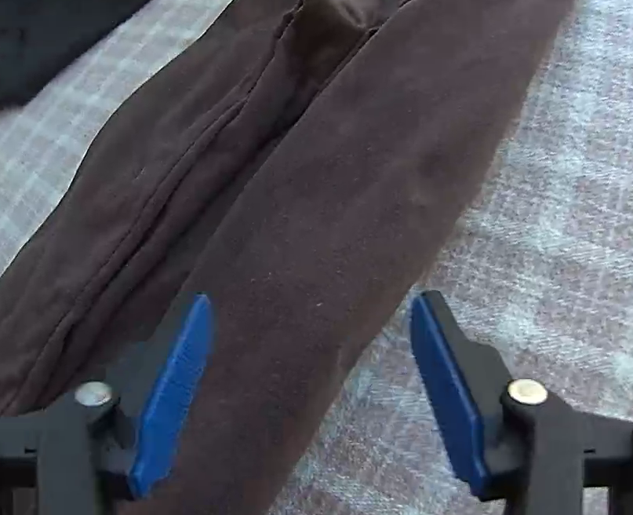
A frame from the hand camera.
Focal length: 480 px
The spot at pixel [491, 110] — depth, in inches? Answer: 7.3 in
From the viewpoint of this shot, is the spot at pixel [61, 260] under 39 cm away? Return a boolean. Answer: true
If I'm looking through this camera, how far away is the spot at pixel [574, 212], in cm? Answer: 18.1 cm
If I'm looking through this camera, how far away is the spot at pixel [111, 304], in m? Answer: 0.215 m
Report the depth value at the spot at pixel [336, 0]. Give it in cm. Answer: 23.2 cm
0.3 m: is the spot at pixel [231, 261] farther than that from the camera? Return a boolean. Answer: false
